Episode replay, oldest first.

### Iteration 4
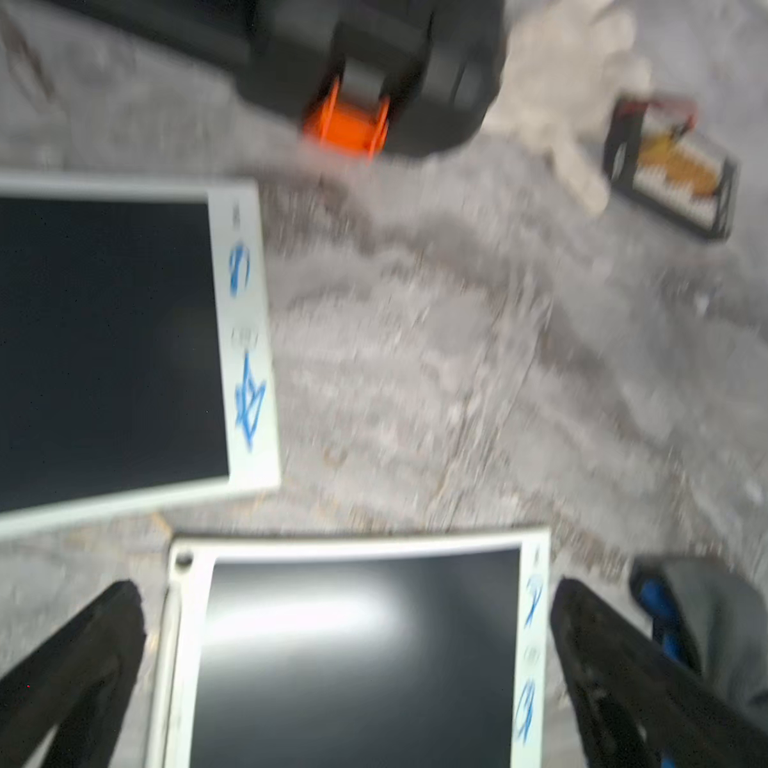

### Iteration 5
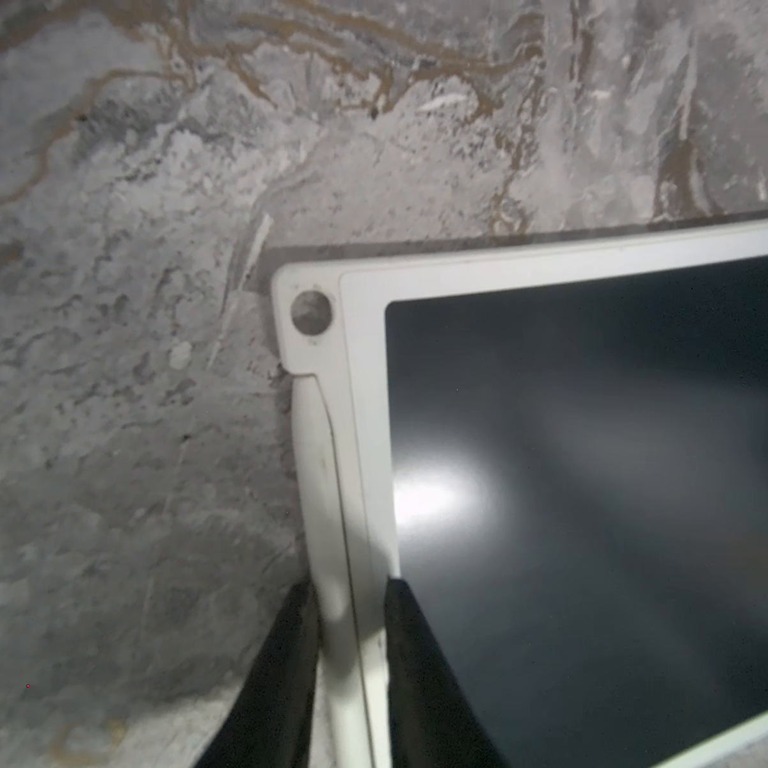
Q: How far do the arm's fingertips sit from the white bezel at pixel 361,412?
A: It's 0.044 metres.
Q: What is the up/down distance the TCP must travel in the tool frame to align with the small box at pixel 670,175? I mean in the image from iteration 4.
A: The small box at pixel 670,175 is 0.059 metres up.
